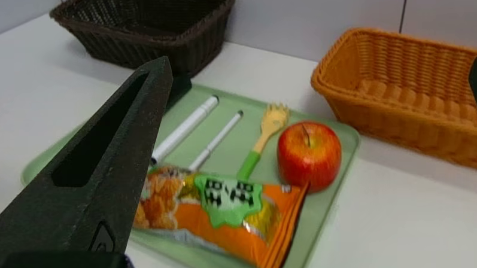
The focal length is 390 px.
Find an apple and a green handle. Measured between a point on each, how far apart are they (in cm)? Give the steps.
Apple: at (307, 143), depth: about 44.1 cm
Green handle: at (251, 160), depth: about 51.0 cm
Difference across the image: about 7.6 cm
Depth difference = 51.0 - 44.1 = 6.9 cm
Straight-line distance = sqrt(difference across the image^2 + depth difference^2) = sqrt(7.6^2 + 6.9^2) = 10.3 cm
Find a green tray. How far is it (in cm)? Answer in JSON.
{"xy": [222, 267], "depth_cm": 38.8}
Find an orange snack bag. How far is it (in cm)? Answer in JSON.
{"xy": [227, 213], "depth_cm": 36.5}
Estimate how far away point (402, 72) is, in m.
0.625
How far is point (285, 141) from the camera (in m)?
0.448
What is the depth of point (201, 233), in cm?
37.3
